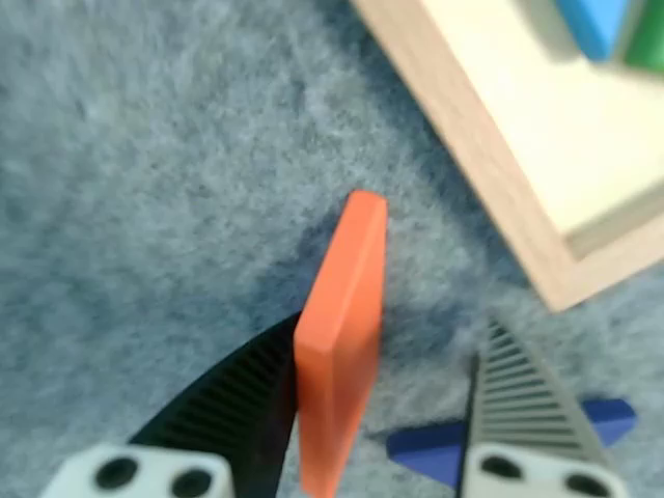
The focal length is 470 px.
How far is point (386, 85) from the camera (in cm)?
9.3
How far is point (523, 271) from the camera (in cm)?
11.1
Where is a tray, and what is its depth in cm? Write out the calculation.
Pixel: (467, 157)
Opposite edges: (457, 161), (606, 66)
Apparent size = sqrt((606 - 457)^2 + (161 - 66)^2) = 177 px
True size: about 3.2 cm
Depth = focal length * true size / apparent size = 470 * 3.2 / 177 = 8.5 cm
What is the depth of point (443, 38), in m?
0.081
